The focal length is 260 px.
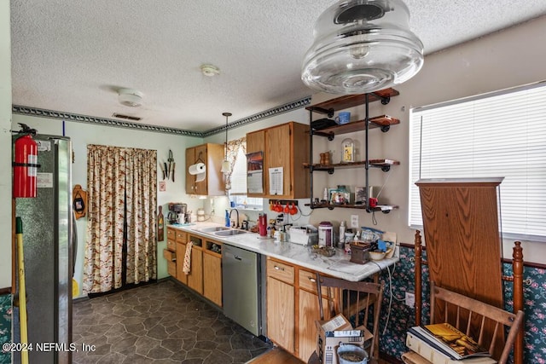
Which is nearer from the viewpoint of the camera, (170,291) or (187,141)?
(170,291)

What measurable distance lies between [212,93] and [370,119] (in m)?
1.64

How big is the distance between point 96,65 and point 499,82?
2.96 meters

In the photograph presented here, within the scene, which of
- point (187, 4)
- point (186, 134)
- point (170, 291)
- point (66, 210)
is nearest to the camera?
point (187, 4)

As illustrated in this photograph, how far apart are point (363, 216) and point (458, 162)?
2.80ft

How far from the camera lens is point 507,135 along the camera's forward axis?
169 cm

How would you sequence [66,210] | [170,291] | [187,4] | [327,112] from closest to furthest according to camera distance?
[187,4] → [66,210] → [327,112] → [170,291]

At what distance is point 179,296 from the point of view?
143 inches

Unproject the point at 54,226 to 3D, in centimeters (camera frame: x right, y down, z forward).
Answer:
(-144, 29, 171)

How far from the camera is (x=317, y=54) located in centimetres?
95

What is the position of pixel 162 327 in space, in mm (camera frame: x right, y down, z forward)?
(-1210, 1597, 2840)

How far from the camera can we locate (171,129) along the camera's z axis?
439cm

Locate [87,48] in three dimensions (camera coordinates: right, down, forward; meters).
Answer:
(-1.33, -0.96, 1.86)

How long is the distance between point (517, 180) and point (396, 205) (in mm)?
765

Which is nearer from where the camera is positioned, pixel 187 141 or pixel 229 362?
pixel 229 362

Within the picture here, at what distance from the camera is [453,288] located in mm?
1713

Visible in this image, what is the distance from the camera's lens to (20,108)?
3129 millimetres

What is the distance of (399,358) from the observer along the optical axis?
2107mm

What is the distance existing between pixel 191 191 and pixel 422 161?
3481 mm

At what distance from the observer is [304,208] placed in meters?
2.99

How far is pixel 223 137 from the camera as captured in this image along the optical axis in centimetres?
433

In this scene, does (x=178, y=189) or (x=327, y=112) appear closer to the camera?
(x=327, y=112)

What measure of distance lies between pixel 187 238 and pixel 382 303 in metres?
2.64
